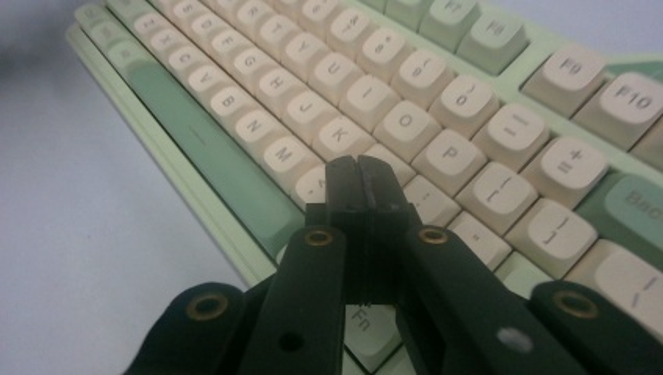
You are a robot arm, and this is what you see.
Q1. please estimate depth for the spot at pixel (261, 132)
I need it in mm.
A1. It's roughly 129 mm from the lens.

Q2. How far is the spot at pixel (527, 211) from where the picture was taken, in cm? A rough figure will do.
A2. 10 cm from the camera.

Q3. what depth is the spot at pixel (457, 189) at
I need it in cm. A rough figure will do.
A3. I'd say 11 cm.

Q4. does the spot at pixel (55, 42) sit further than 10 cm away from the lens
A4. Yes

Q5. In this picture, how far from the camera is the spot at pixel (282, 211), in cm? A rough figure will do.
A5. I'd estimate 12 cm.

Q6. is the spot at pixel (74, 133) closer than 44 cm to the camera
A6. Yes

